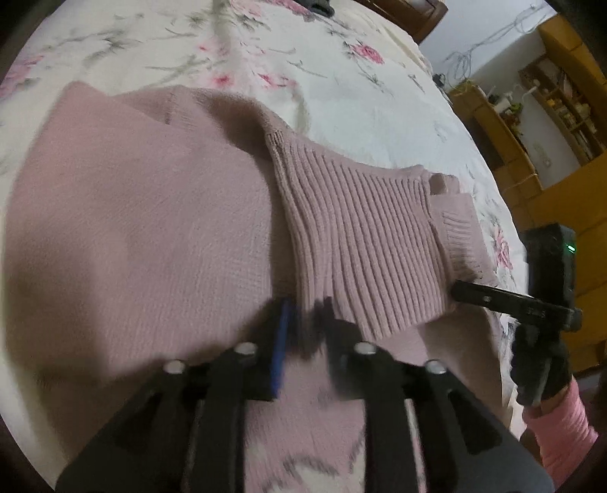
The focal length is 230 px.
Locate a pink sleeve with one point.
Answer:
[565, 432]

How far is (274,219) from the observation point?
135mm

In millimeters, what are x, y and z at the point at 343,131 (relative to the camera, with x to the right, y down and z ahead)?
(42, -127, 225)

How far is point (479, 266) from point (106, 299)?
0.35 m

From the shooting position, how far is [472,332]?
7.83 inches

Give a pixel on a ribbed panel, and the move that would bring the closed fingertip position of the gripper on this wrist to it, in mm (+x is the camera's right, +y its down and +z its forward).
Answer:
[360, 235], offset (39, -45, 29)

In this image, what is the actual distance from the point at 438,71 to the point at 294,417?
2.19 metres

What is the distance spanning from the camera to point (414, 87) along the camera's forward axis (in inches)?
18.30

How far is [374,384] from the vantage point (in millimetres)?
61

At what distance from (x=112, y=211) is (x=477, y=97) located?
7.744 feet

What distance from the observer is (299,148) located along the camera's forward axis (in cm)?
15.3

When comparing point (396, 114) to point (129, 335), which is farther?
point (396, 114)

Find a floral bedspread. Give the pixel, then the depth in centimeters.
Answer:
[360, 94], 29.1 centimeters

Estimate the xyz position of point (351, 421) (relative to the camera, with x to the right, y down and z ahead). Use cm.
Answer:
(2.8, 10.2, 11.1)

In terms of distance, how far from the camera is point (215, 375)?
0.06 metres

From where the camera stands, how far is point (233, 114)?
13.8 centimetres

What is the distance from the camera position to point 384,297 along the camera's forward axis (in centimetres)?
15.2

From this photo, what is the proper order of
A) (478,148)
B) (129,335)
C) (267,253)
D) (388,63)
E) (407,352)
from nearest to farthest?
(129,335), (267,253), (407,352), (388,63), (478,148)

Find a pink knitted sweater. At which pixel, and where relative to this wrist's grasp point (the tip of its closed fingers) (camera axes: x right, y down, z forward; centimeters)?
[151,227], offset (-7.4, -4.6, -3.5)

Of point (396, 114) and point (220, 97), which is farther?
point (396, 114)

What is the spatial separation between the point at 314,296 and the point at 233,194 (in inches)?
2.89
